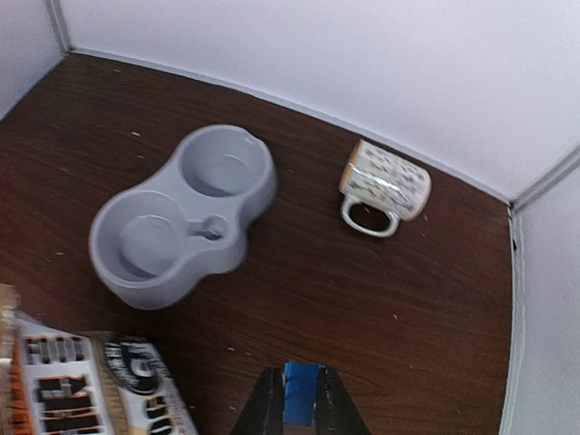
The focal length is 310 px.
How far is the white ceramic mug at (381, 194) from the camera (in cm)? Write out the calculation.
Real span ≈ 12.5 cm
Edges: (342, 176), (419, 212)
Apparent span = √((419 - 342)² + (212 - 176)²) = 85 px
Distance from the camera = focal length × real span / apparent span = 310 × 12.5 / 85 = 45.6 cm
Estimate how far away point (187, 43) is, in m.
0.526
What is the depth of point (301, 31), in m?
0.453
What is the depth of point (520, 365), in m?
0.398
